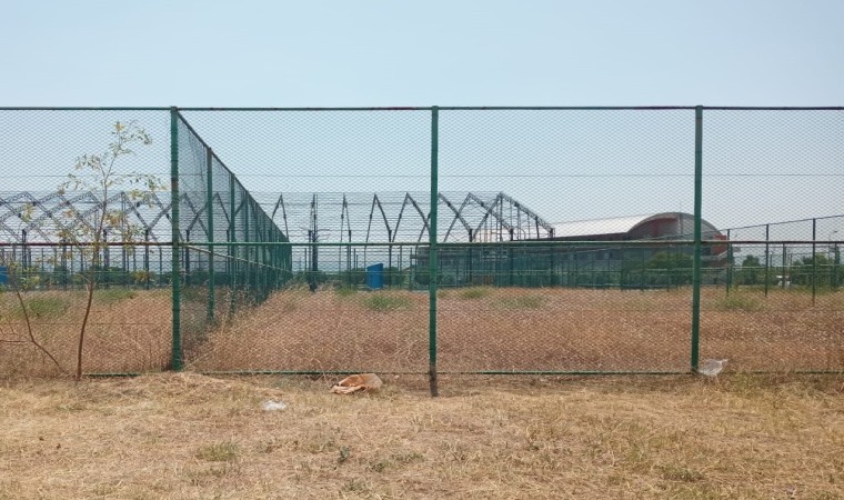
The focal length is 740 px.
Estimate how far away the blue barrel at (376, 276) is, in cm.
898.4
